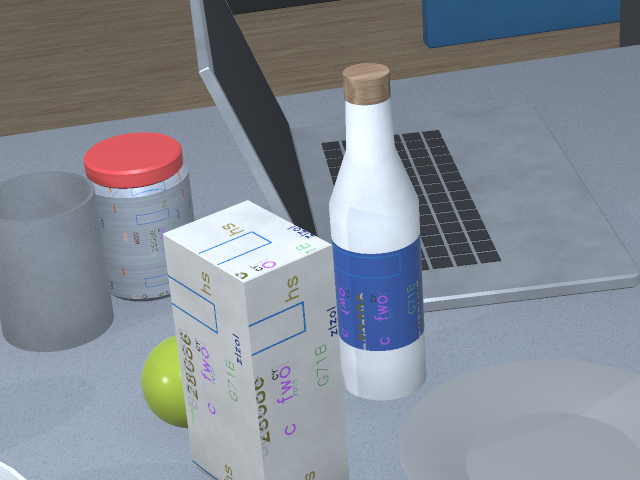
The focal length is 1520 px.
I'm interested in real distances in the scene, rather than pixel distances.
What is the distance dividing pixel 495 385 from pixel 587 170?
14.90 inches

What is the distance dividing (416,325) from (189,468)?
18.1cm

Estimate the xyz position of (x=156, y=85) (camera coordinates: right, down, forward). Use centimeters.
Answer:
(-37.5, -35.4, 349.0)

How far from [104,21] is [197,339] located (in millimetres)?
3087

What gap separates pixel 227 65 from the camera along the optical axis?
1.156m

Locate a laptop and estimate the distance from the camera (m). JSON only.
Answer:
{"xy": [459, 170], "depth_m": 1.345}

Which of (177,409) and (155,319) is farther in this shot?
(155,319)

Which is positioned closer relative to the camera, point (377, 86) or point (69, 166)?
point (377, 86)

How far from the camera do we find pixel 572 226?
1.236 meters

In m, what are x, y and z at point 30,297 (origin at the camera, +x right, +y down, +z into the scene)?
(-0.213, 0.042, 1.120)

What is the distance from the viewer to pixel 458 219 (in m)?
1.261

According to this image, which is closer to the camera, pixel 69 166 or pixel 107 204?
pixel 107 204

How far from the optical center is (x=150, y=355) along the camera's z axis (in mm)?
1027

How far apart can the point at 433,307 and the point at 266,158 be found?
0.169 metres

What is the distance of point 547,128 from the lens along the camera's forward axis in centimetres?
141.3

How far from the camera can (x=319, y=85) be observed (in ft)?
11.220

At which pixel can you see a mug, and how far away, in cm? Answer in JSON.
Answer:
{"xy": [52, 263], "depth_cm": 110.9}

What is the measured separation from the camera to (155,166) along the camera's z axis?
1.151 m

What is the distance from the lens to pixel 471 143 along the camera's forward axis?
139.5 cm
